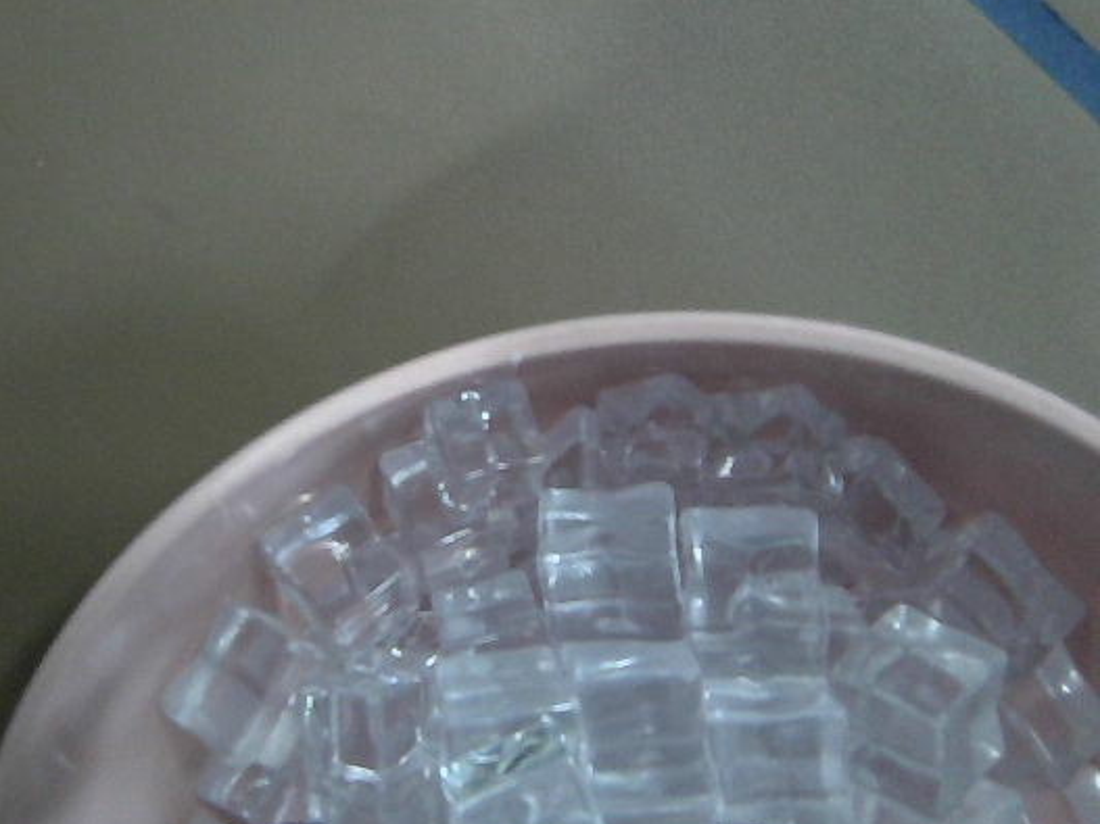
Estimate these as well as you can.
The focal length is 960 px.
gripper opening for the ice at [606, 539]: 0.02 metres
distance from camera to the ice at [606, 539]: 0.17 metres
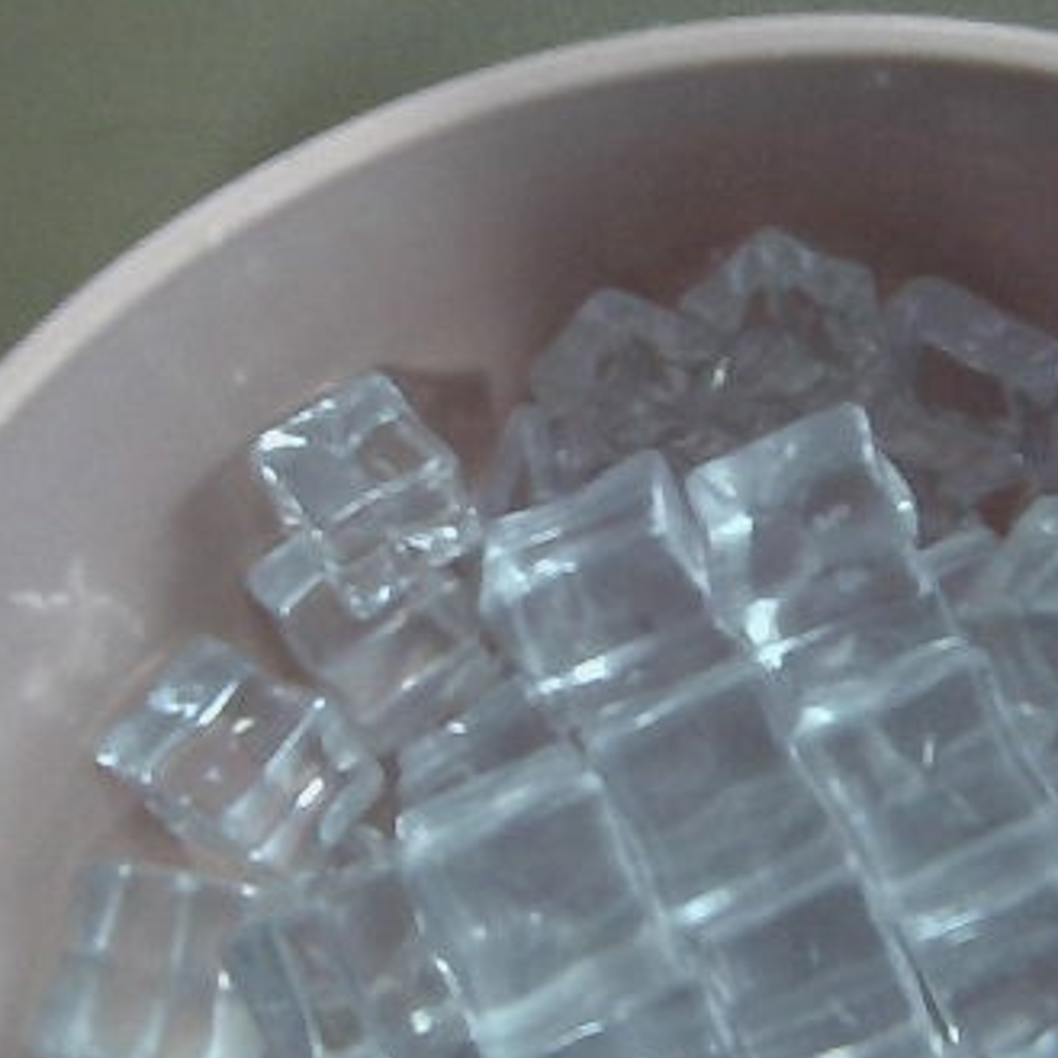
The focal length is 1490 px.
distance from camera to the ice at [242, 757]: 0.18 metres
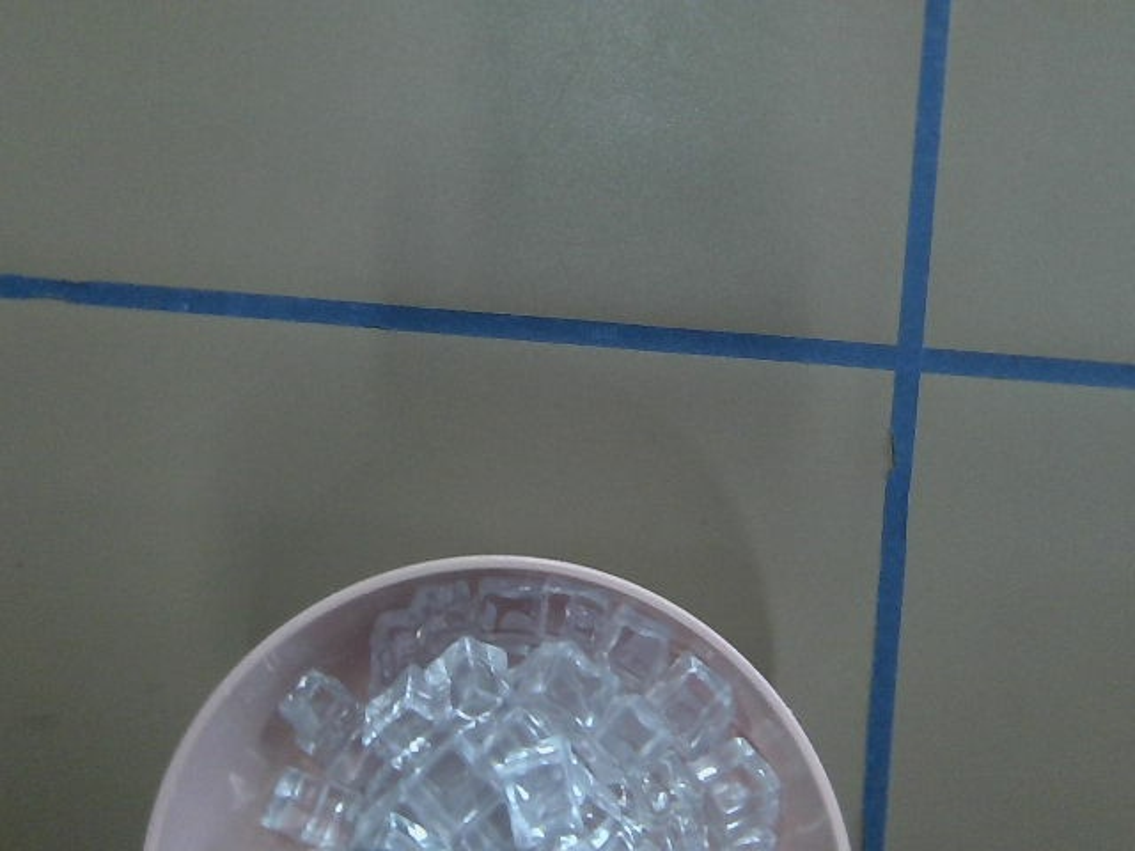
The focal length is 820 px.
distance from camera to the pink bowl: 0.26 metres
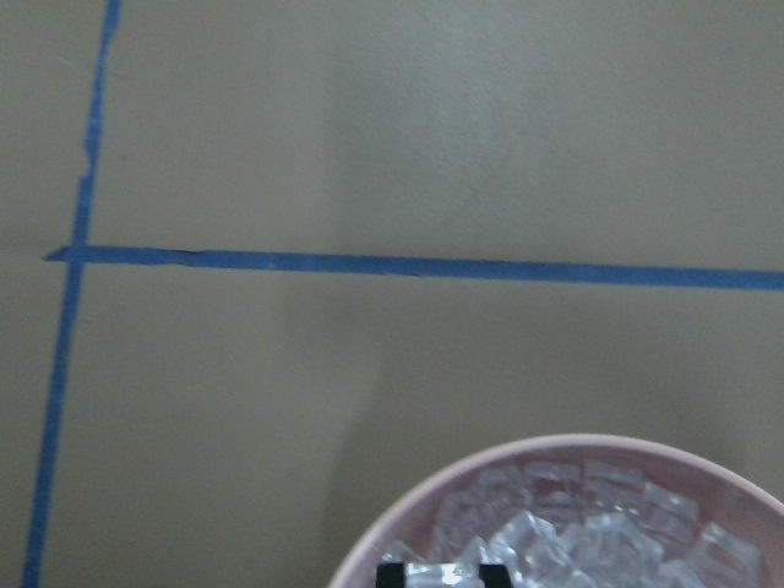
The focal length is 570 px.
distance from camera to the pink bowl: 0.20 metres
